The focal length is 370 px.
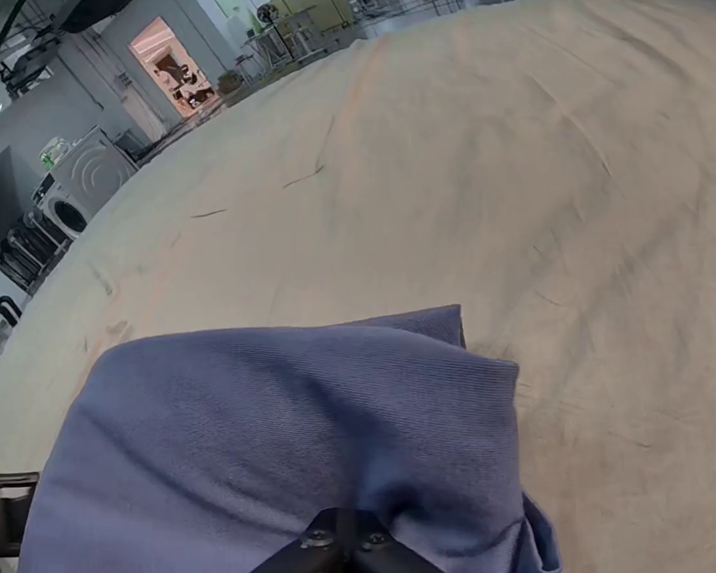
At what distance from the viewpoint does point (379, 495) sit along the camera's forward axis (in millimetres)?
97

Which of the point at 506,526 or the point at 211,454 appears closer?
the point at 506,526

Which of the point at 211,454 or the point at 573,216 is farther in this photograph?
the point at 573,216

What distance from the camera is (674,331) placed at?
99 mm

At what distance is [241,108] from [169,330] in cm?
76.1

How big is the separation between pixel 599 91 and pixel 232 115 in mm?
799

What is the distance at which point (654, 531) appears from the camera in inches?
2.50

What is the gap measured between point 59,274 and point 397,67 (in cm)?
91.5

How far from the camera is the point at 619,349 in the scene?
0.105 meters

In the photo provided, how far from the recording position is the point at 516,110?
24.6cm

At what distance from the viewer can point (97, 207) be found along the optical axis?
223.0 cm

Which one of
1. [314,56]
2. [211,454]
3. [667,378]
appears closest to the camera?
[667,378]

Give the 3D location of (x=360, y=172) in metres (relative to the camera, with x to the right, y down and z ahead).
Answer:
(0.002, -0.085, 0.267)

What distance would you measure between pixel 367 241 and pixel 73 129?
833.8 cm

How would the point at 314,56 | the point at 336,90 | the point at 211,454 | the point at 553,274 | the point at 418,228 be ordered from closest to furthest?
the point at 211,454, the point at 553,274, the point at 418,228, the point at 336,90, the point at 314,56

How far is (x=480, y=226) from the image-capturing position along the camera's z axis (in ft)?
0.574

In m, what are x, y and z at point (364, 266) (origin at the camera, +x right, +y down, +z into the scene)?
(0.003, -0.011, 0.191)

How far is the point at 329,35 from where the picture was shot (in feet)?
17.341

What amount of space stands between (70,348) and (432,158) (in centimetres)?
41.6

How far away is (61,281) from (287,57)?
6.077 meters

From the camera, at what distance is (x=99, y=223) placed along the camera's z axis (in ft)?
2.849

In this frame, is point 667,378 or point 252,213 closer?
point 667,378

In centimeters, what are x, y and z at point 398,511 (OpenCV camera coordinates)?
(1.3, 6.6, 9.5)
